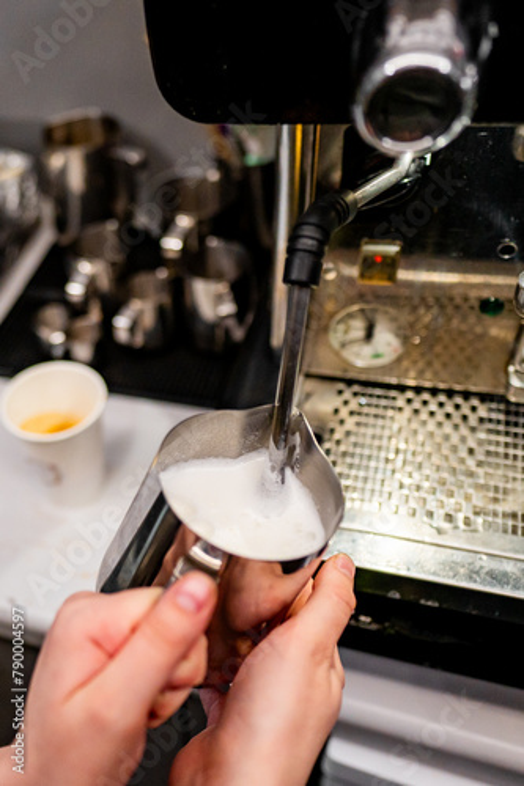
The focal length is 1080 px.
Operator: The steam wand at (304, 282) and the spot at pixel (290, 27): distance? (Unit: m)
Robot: Best guess: 0.153m.
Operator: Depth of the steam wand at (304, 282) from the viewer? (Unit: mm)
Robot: About 585mm.
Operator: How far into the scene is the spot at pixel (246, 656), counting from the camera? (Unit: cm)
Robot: Approximately 69.5cm.
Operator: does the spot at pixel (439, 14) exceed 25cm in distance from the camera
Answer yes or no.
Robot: yes
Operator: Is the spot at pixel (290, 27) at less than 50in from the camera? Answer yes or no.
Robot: yes
